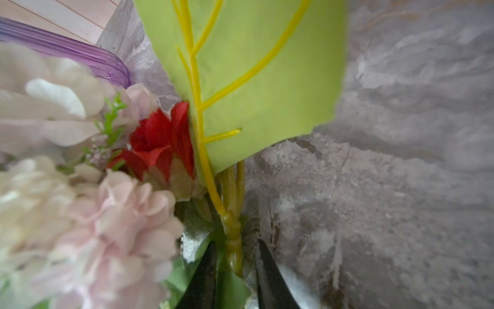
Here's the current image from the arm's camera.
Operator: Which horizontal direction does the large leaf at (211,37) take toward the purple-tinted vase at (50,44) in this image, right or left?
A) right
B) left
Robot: B) left
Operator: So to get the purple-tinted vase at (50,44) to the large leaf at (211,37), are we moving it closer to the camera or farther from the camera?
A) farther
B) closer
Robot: B) closer
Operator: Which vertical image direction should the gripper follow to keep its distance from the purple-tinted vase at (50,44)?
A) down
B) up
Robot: A) down
